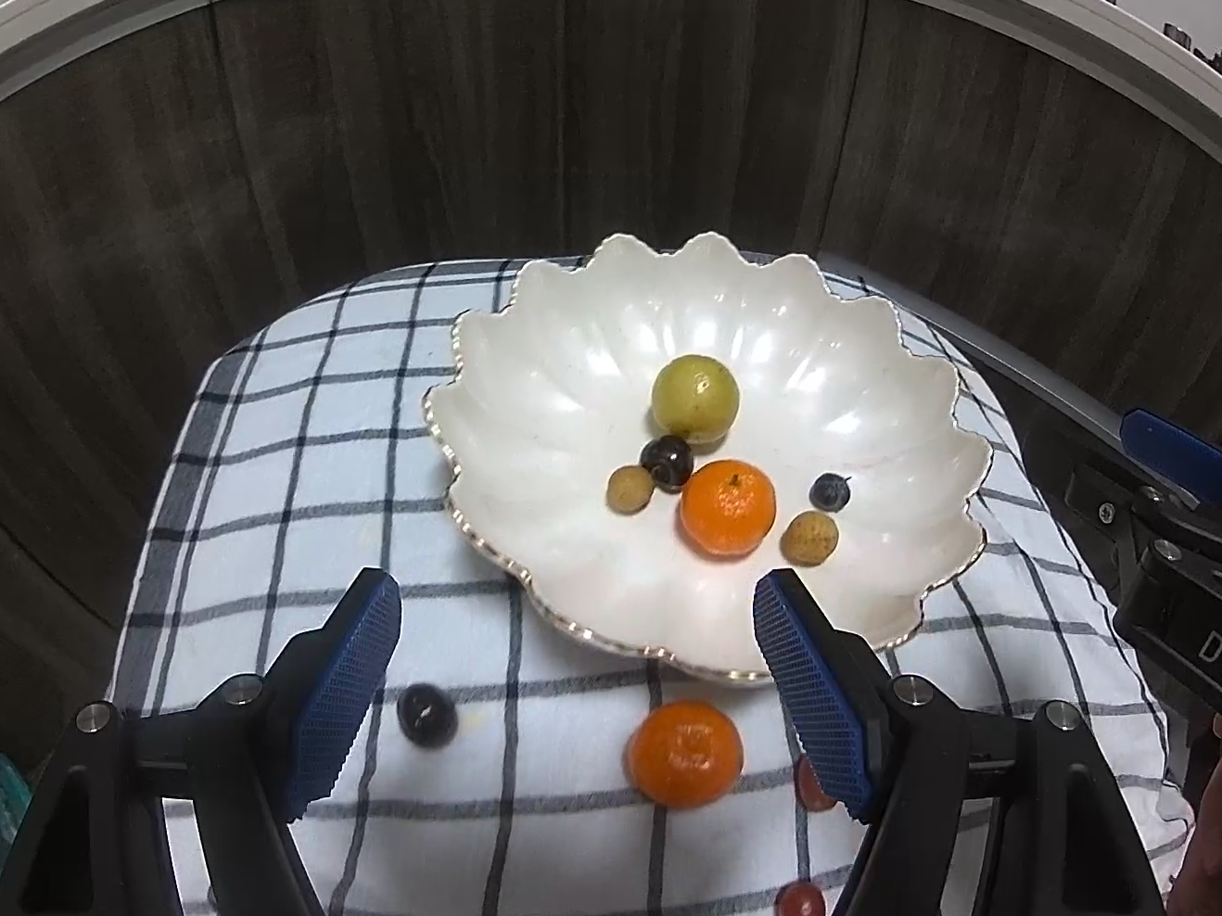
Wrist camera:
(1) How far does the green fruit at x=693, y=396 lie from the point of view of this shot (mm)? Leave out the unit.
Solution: 286
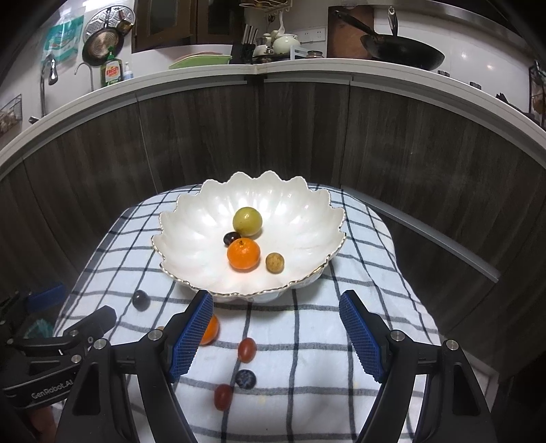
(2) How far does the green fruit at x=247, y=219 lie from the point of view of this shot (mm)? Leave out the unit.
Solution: 322
